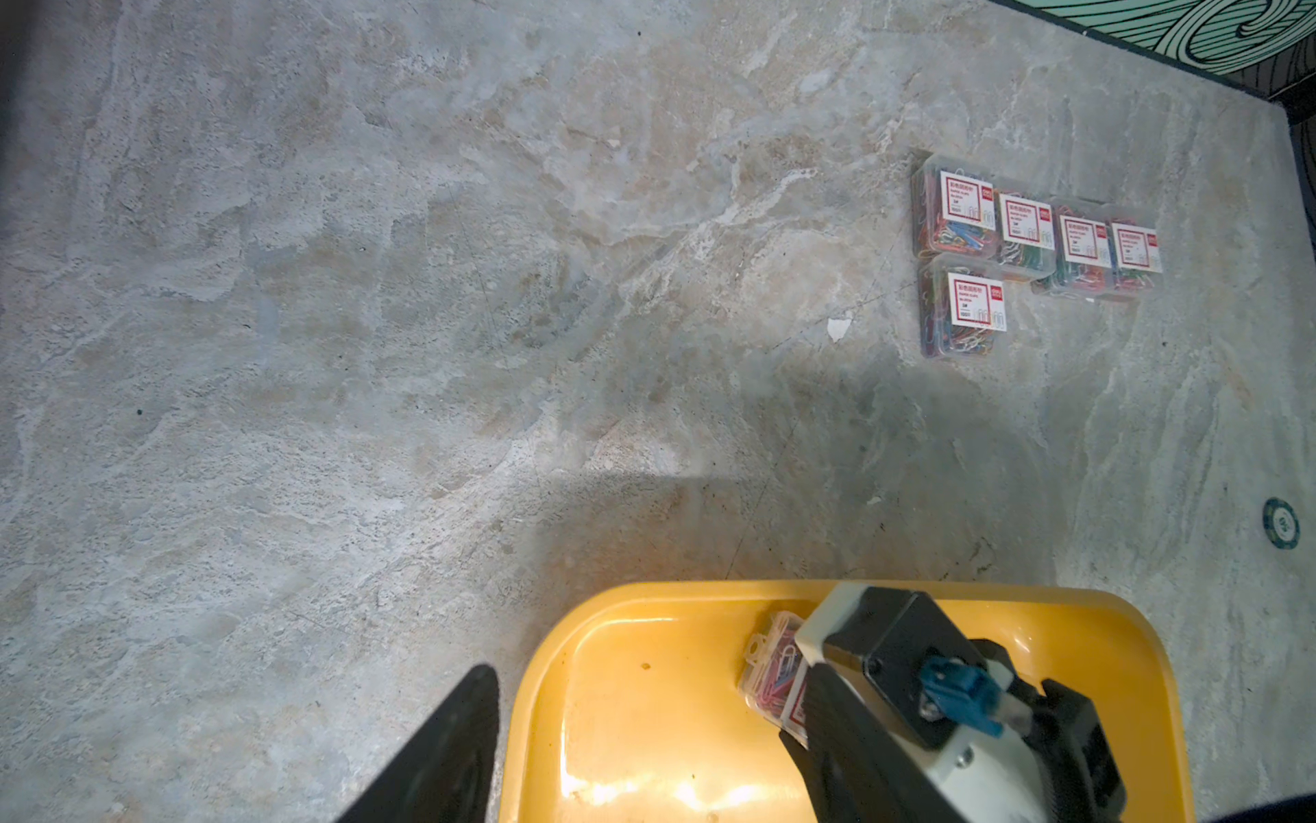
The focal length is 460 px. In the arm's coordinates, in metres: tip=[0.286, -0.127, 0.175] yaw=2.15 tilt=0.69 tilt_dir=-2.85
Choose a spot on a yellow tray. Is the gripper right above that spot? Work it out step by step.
Yellow tray: pixel (637, 738)
Where the gripper would land: (595, 598)
Gap right in the picture ≈ 0.031 m
Gap up in the picture ≈ -0.077 m
Picture right, in the arm's axes = (cos(yaw), sin(yaw)) = (cos(2.15), sin(2.15)) = (-0.547, 0.837)
Picture up, in the arm's axes = (-sin(yaw), cos(yaw)) = (-0.837, -0.547)
Move = gap right · picture right + gap up · picture up = 0.031 · (-0.547, 0.837) + (-0.077) · (-0.837, -0.547) = (0.047, 0.068) m
New position = tip + move = (0.286, -0.127) + (0.047, 0.068) = (0.333, -0.059) m
Distance to move = √(0.047² + 0.068²) = 0.083 m
Lined up (within 0.02 m)? 0.083 ≥ 0.02, so no
